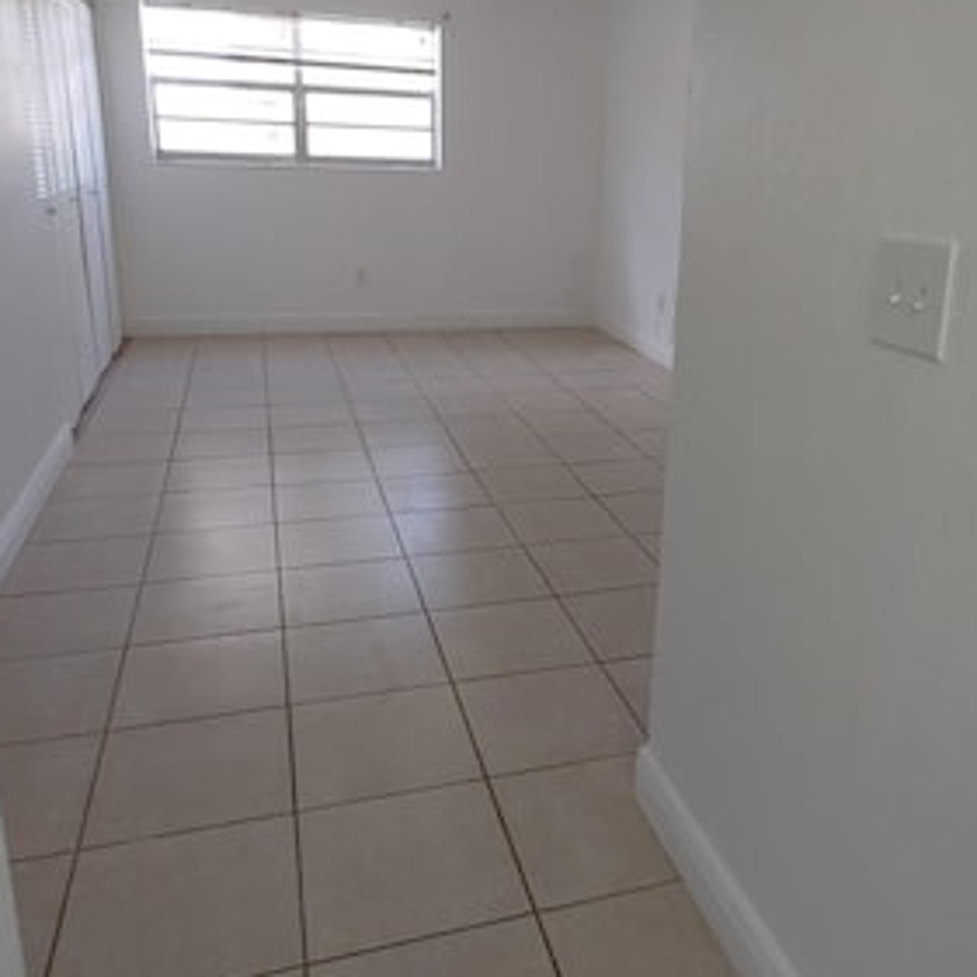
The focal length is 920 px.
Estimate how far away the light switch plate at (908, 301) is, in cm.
99.4
